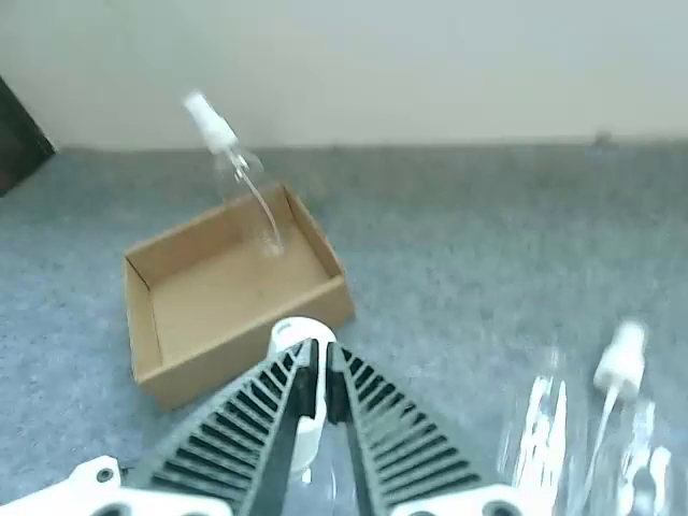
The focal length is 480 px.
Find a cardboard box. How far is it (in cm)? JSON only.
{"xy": [206, 300], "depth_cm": 41.3}
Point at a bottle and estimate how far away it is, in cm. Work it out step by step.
Pixel: (240, 172)
Edge pixels: (212, 107), (271, 255)
Size in the image = √((271 - 212)² + (255 - 107)²) = 159 px
Real size ≈ 13.6 cm
Distance = focal length × real size / size in the image = 480 × 13.6 / 159 = 41.1 cm
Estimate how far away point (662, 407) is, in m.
0.27
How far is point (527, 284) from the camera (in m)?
0.35
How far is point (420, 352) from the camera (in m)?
0.33
